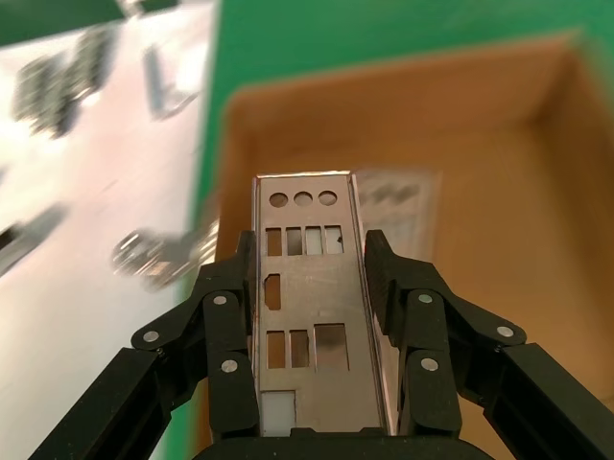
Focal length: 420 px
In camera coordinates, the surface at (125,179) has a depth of 0.434 m.
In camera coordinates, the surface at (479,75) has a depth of 0.217 m.
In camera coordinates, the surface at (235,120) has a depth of 0.245 m.
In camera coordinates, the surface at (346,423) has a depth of 0.126 m.
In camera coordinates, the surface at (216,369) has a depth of 0.093 m.
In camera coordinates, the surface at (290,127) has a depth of 0.256 m.
